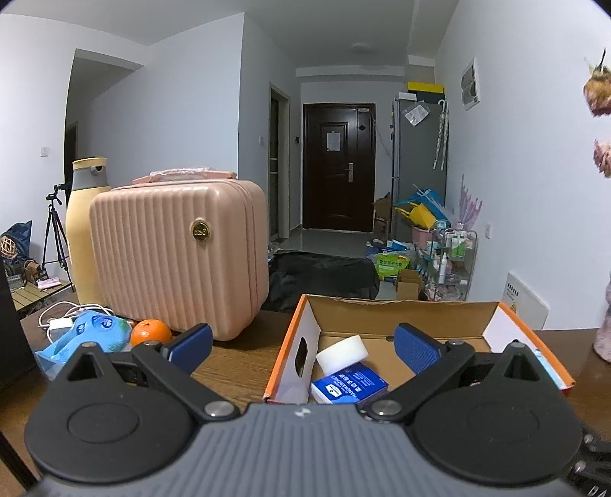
camera-to-point at (496, 321) distance (meters) = 0.4
camera-nearest of the point at (455, 107) and the point at (104, 154) = point at (455, 107)
range the point at (152, 34) to the point at (455, 107) (meters) = 3.3
estimated 3D distance, the point at (137, 177) to the point at (267, 128) (meters) = 1.7
the point at (496, 321) ↔ the point at (104, 154) distance (meters) = 4.1
